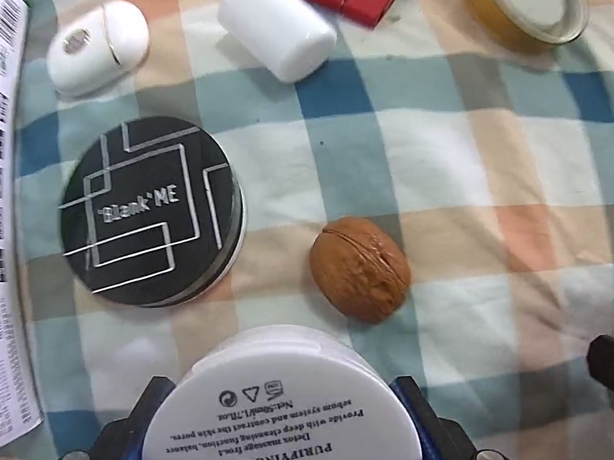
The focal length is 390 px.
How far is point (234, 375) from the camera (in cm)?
8.5
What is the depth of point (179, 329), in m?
0.164
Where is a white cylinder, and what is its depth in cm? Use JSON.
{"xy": [276, 25], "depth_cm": 14.5}
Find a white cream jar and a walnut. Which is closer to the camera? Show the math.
White cream jar: at (281, 459), depth ≈ 8.3 cm
Walnut: at (359, 268), depth ≈ 14.7 cm
Depths: 8.3 < 14.7
Answer: white cream jar
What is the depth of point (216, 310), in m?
0.163
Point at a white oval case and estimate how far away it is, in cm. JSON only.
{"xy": [99, 48], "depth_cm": 15.9}
